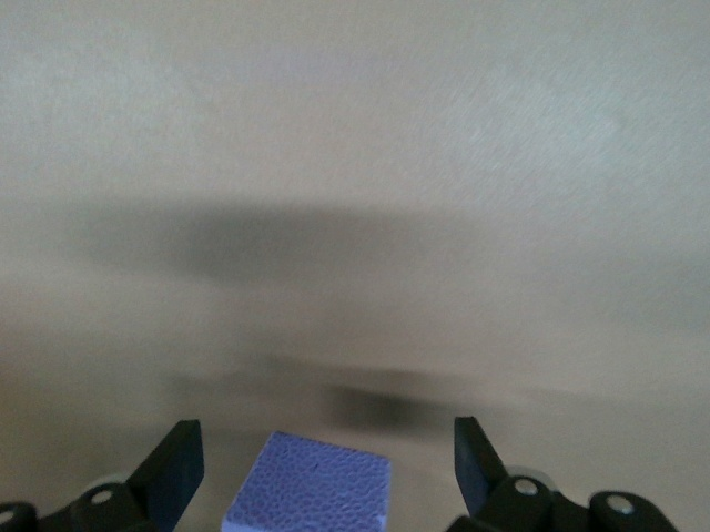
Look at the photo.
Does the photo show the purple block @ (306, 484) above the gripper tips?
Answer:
no
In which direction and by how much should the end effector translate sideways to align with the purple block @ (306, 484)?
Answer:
1.1 cm to the left
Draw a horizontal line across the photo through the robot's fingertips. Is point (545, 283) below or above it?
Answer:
above
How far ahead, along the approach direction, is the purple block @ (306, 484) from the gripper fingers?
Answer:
around 1.4 cm
